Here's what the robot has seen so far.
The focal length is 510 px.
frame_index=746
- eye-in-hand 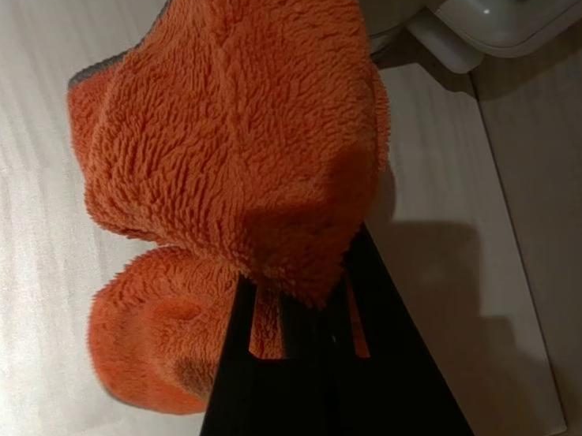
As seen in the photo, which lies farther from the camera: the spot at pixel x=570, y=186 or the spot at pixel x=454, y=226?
the spot at pixel x=454, y=226
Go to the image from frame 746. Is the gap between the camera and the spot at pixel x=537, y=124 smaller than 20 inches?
yes
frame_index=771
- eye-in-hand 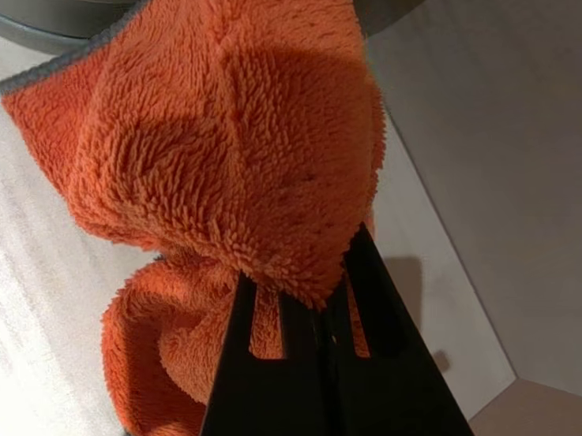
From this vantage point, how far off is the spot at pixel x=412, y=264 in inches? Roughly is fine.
roughly 10 inches
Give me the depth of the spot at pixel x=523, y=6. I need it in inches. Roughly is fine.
roughly 6 inches
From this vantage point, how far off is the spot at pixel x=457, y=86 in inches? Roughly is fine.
roughly 8 inches
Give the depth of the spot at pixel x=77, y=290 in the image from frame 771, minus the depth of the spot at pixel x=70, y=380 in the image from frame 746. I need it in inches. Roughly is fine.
-2 inches
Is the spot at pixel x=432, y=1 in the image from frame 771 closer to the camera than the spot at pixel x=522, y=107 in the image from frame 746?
yes
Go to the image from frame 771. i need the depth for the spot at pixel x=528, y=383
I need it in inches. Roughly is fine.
roughly 10 inches
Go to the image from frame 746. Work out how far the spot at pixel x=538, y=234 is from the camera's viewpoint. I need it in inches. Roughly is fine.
roughly 11 inches
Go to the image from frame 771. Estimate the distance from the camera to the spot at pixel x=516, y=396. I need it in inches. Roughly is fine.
roughly 10 inches
